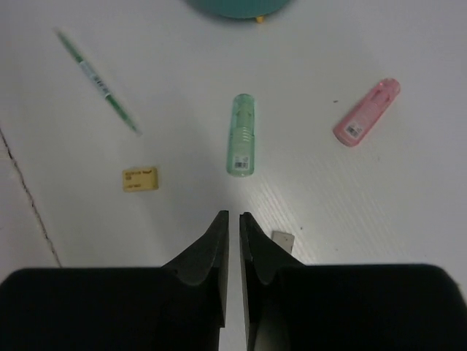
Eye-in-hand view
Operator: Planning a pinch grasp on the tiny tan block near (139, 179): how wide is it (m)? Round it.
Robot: 0.02 metres
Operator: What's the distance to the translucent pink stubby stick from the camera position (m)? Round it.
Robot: 0.29 metres
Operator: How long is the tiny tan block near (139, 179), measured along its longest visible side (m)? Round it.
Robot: 0.03 metres
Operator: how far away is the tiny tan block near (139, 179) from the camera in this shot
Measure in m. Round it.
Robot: 0.28 metres
